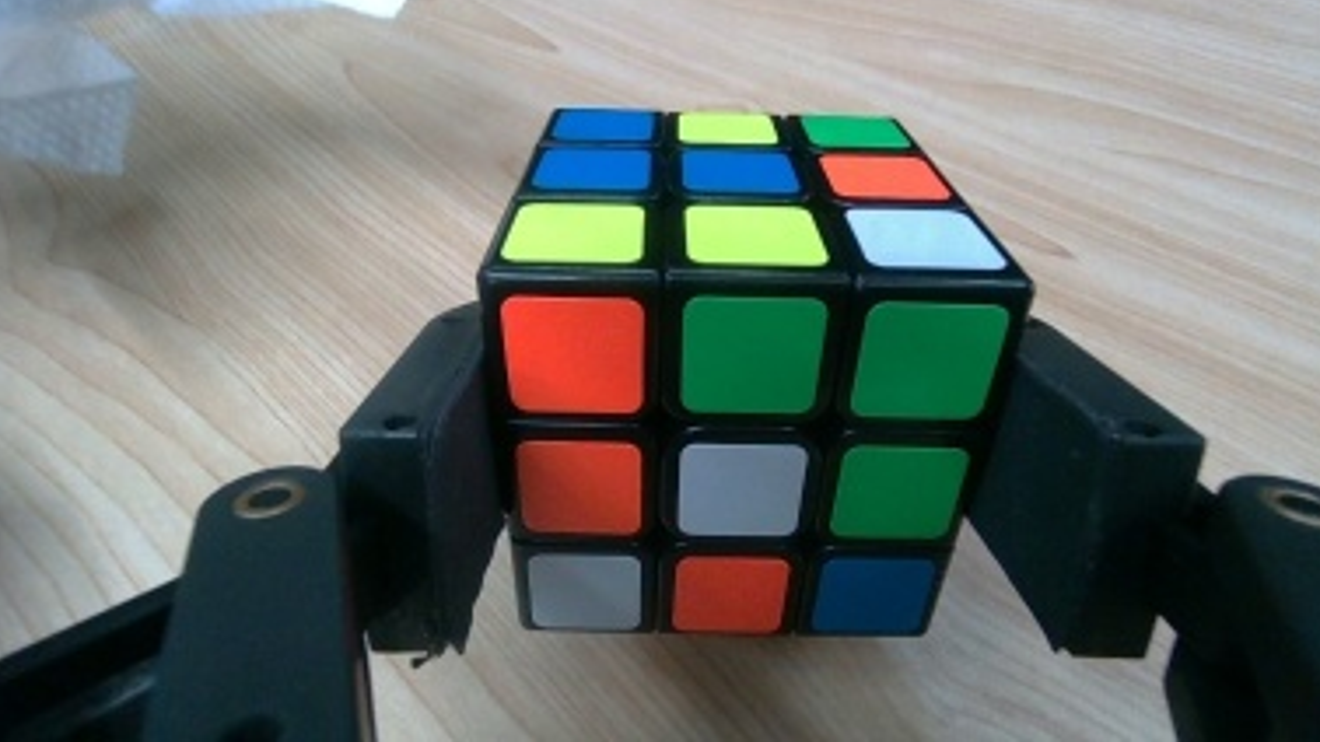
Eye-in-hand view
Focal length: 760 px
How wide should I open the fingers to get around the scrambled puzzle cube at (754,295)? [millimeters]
54 mm
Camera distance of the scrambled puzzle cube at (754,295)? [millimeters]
73 mm
